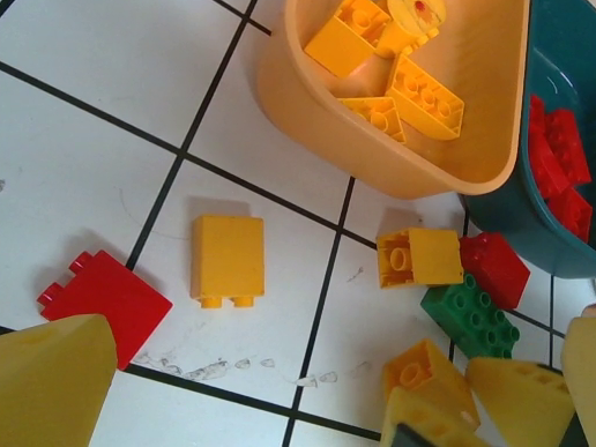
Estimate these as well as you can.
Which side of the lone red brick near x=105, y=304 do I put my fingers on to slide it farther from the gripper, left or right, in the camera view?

Right

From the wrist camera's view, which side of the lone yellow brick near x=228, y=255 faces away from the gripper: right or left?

Left

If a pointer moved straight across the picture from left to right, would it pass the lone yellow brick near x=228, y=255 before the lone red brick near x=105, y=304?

No

